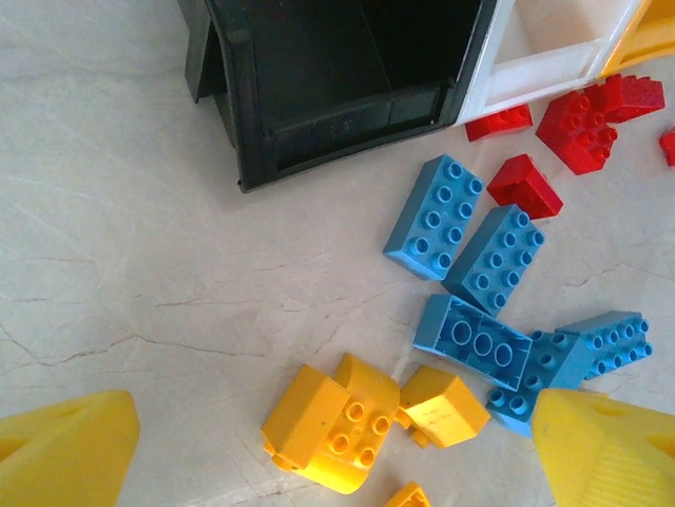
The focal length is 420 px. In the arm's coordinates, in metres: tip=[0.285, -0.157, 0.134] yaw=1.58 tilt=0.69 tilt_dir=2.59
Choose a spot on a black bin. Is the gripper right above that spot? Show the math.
Black bin: at (338, 74)
Spot straight below the gripper: (235, 355)
Error right in the image ≈ 0.050 m
Error up in the image ≈ 0.149 m
Image right, in the arm's axes = (cos(yaw), sin(yaw)) = (cos(1.58), sin(1.58)) = (-0.009, 1.000)
Image up, in the arm's axes = (-sin(yaw), cos(yaw)) = (-1.000, -0.009)
Move = error right × image right + error up × image up = 0.050 × (-0.009, 1.000) + 0.149 × (-1.000, -0.009) = (-0.149, 0.049) m
New position = tip + move = (0.285, -0.157) + (-0.149, 0.049) = (0.136, -0.108) m
Distance to move = √((-0.149)² + 0.049²) = 0.157 m
Lined up (within 0.02 m)? 0.157 ≥ 0.02, so no
